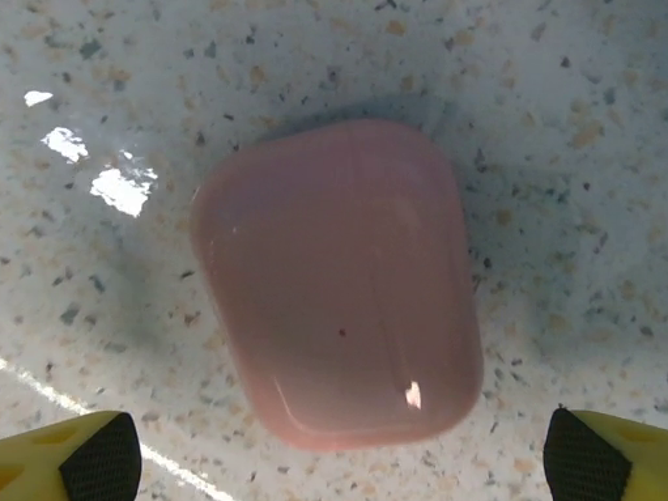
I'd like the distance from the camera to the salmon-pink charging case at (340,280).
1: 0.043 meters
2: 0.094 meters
2: 0.094 meters
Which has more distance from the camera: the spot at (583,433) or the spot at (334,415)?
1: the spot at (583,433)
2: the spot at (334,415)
2: the spot at (334,415)
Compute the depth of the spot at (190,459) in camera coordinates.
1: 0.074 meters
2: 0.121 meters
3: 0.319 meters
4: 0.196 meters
2: 0.121 meters
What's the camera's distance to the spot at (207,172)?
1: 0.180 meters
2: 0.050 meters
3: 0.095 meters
3: 0.095 meters
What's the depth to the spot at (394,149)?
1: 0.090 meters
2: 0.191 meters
1: 0.090 meters
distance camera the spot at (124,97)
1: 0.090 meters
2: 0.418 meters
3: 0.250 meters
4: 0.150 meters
1: 0.090 meters
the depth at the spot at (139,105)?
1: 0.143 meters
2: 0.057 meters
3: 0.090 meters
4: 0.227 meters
3: 0.090 meters
